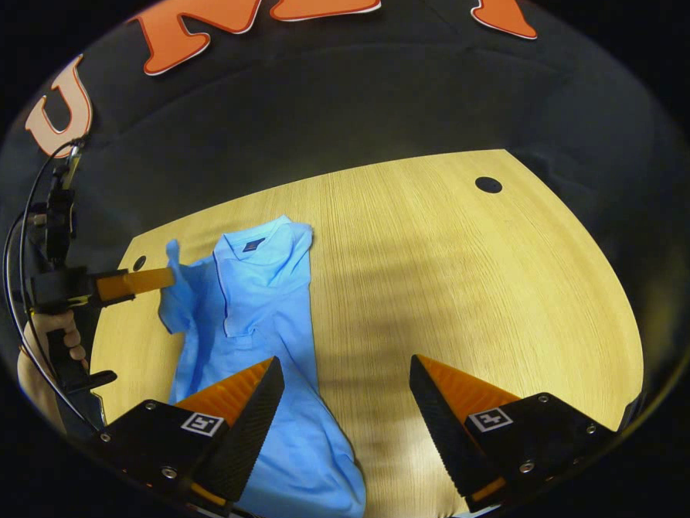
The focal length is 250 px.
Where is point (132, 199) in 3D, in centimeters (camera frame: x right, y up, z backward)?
(-52.3, 16.5, -42.4)

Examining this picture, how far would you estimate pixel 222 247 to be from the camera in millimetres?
423

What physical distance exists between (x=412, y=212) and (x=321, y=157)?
233mm

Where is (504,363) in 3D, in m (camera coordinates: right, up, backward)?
(0.177, -0.132, -0.210)

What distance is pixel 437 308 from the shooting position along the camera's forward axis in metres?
0.276

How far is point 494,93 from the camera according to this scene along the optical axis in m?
0.305

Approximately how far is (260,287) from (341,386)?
19.5cm

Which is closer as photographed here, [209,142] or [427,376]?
[427,376]

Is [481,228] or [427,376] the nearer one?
[427,376]

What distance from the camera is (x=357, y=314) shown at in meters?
0.294

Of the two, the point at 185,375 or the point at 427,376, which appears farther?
the point at 185,375

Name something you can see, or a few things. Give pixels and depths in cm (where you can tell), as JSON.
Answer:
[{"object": "raised sleeve", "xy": [176, 301]}, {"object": "table", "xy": [477, 298], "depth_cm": 27.2}]

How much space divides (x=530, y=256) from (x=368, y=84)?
39.1 cm

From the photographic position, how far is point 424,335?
0.846ft

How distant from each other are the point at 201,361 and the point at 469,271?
39.4 centimetres

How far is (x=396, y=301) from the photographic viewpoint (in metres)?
0.295

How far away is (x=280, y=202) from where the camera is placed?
490 millimetres

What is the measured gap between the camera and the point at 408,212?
0.394 meters
